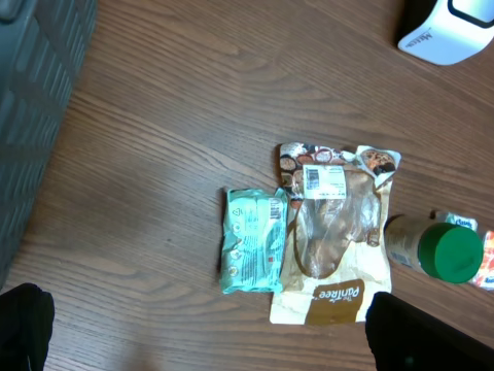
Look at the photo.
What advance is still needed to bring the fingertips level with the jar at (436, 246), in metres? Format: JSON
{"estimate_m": 0.227}
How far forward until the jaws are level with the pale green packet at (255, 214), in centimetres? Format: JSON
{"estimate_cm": 26.0}
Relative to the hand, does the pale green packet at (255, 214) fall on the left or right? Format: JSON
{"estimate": "right"}
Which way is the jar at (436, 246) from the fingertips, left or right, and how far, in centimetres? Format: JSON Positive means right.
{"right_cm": 25.1}
